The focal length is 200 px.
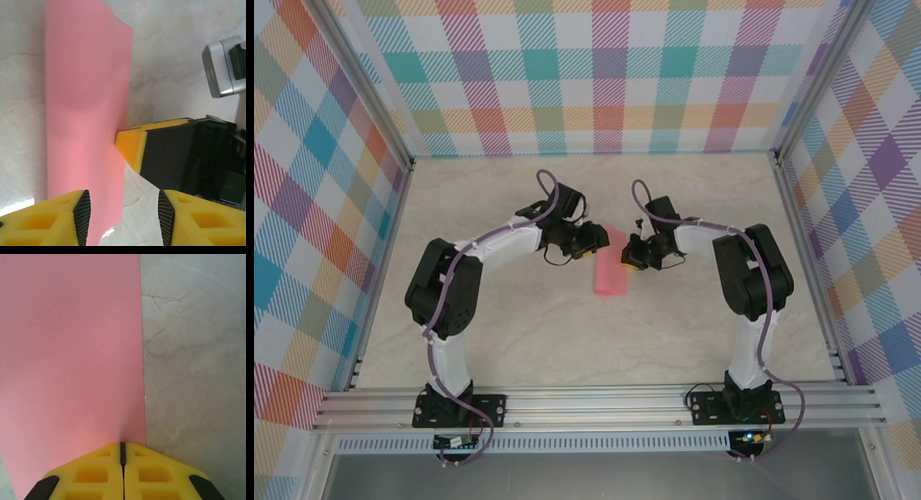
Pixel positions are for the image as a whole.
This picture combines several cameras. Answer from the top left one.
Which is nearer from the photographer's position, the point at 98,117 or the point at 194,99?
the point at 98,117

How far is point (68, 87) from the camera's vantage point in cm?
14.6

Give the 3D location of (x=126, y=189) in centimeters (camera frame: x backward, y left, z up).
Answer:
(-20.8, -0.3, -6.9)

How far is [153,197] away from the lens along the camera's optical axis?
0.241 metres

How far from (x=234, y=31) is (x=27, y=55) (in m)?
0.288

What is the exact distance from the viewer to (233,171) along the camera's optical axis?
4.90 inches

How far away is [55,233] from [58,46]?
11.9cm

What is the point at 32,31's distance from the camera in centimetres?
12.5

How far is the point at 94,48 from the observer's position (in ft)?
0.501

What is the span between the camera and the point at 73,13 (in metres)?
0.139

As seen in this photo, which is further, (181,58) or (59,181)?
(181,58)

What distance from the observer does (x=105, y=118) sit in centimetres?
17.2

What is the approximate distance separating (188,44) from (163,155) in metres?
0.142

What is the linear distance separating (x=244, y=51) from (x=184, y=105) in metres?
0.114

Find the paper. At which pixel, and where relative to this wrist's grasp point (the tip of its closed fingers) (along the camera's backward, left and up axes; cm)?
(84, 102), offset (-6.3, 3.0, 5.1)

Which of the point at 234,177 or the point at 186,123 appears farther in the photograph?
the point at 186,123

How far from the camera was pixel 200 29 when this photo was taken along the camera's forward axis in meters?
0.234

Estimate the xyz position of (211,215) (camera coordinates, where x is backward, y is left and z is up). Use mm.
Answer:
(-70, -31, -33)
